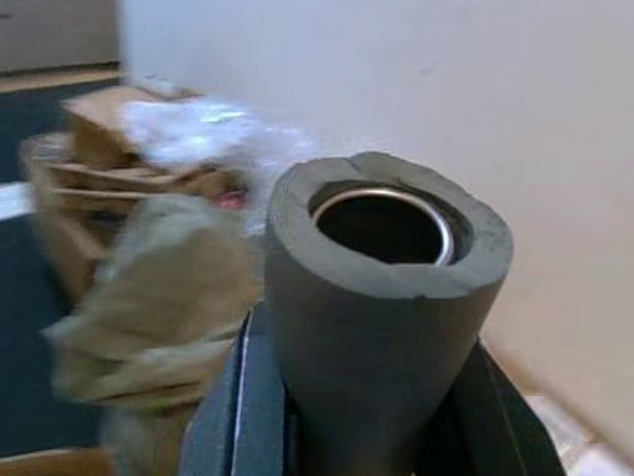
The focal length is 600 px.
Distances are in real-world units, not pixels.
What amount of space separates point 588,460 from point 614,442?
0.049 meters

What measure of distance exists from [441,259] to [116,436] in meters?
1.046

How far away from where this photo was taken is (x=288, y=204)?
2.76 inches

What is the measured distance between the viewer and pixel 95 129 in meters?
1.183

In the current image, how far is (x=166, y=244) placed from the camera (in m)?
0.886

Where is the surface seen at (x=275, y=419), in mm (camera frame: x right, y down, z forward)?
(-5, 22, 73)

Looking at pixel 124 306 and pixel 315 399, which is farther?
pixel 124 306

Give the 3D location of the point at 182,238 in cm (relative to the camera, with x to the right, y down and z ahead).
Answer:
(-20.5, 0.1, 90.3)

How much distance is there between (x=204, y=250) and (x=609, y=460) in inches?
26.37

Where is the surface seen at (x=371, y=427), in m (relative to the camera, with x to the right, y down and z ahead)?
(0.007, 0.023, 0.073)

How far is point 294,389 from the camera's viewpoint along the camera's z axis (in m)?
0.074

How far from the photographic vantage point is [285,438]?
72 millimetres

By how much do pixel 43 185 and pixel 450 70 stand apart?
35.77 inches

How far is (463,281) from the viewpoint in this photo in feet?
0.208

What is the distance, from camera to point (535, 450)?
0.074 metres

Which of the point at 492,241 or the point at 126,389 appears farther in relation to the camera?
the point at 126,389

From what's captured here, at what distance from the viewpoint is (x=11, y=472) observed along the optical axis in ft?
2.880

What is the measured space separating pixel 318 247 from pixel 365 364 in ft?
0.045

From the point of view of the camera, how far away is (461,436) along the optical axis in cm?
7.5

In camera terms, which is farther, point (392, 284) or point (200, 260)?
point (200, 260)
